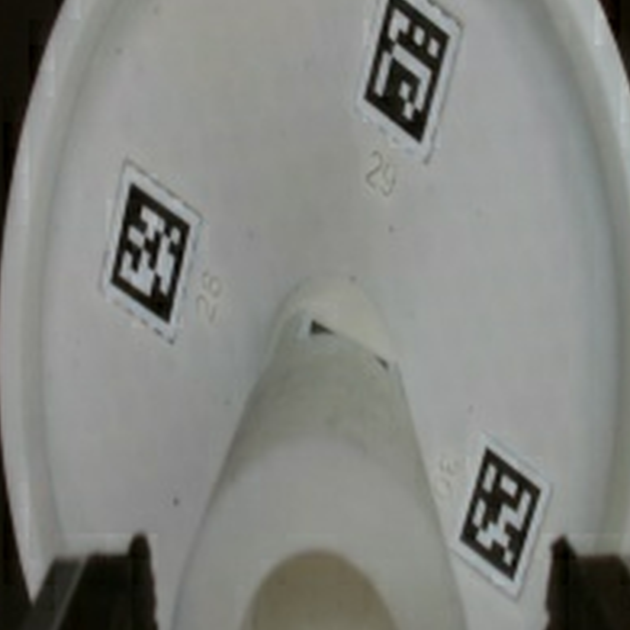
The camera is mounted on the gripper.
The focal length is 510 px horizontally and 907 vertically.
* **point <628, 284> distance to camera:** 6.4 inches.
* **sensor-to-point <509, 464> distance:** 6.7 inches.
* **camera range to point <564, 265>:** 6.5 inches.
